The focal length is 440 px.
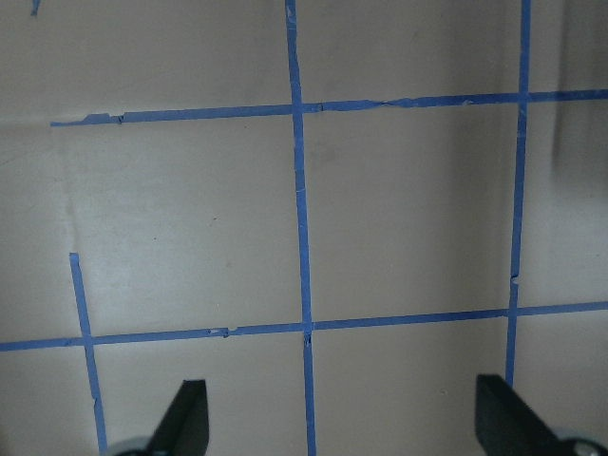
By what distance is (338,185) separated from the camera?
1.550ft

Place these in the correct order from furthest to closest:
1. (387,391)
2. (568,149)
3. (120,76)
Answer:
(387,391)
(568,149)
(120,76)

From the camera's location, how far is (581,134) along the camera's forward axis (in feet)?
1.55

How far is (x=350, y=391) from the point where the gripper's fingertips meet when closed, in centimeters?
38.8

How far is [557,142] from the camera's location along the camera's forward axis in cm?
47.5

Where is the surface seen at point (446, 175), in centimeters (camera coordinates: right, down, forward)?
(15.1, -5.7, 47.6)

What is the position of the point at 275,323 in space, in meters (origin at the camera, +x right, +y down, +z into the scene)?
(-0.035, 0.108, 0.500)

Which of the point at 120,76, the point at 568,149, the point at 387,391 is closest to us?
the point at 120,76

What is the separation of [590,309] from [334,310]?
301 mm

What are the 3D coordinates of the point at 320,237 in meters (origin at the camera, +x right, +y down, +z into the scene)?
(0.016, 0.010, 0.483)

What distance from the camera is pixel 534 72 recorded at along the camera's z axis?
45.9cm

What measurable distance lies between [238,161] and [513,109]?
0.29 metres

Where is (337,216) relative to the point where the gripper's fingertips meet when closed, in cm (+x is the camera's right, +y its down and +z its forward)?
(2.3, -7.1, 31.9)

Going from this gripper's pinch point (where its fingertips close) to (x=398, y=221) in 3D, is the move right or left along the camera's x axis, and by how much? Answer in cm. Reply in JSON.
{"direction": "right", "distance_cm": 8.9}

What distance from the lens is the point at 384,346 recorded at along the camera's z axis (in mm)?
512

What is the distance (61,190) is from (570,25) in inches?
21.76

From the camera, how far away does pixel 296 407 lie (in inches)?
20.57

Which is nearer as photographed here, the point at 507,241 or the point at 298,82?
the point at 298,82

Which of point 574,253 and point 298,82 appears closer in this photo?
point 298,82

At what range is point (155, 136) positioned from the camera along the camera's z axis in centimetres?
45.3

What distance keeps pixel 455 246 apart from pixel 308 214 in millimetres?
168

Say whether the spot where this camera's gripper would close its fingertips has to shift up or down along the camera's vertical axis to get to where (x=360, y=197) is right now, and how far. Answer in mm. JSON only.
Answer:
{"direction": "up", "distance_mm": 91}

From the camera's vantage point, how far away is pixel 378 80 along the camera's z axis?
0.45 meters

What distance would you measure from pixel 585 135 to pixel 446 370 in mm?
304

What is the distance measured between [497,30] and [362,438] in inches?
18.94

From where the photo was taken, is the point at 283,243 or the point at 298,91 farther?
the point at 283,243

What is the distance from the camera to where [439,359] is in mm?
519
